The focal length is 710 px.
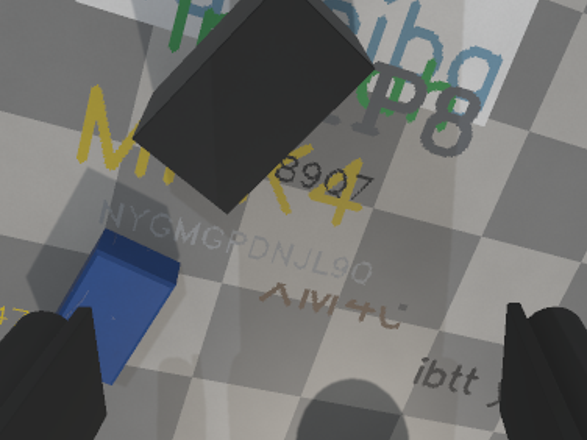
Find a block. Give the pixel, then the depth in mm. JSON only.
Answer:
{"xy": [253, 89], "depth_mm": 168}

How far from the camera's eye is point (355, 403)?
264 millimetres

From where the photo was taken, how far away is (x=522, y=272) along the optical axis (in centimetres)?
24.2

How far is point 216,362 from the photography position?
0.252 metres

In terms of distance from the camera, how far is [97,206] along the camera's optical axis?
0.733 ft

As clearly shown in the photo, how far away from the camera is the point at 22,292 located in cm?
23.5

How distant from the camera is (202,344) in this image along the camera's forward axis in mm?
248

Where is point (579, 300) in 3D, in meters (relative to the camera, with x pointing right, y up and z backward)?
(0.103, -0.029, -0.249)

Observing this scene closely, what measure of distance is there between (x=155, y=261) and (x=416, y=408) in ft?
0.372

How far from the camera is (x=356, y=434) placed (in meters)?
0.270

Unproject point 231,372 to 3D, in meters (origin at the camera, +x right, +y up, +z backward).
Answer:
(-0.021, -0.053, -0.254)

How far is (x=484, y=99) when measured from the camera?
21.3 cm
